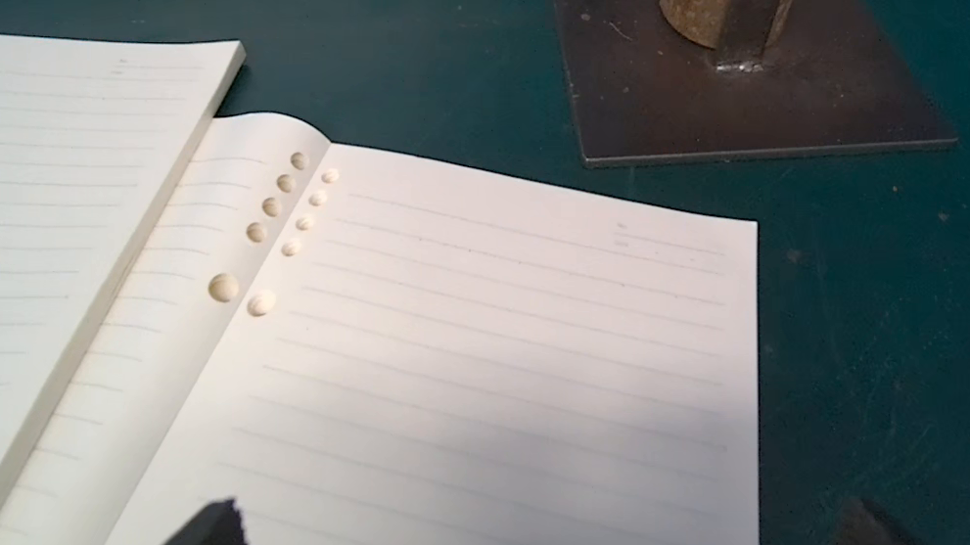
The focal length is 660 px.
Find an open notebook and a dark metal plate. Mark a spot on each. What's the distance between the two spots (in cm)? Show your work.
Open notebook: at (454, 437), depth ≈ 17.8 cm
Dark metal plate: at (859, 101), depth ≈ 27.5 cm
Offset in the image plane ≈ 18.6 cm
Depth offset = 27.5 - 17.8 = 9.7 cm
Total distance = √(offset in the image plane² + depth offset²) = √(18.6² + 9.7²) = 21.0 cm
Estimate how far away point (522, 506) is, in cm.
16.8
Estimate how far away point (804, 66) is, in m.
0.29
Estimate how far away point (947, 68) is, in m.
0.29
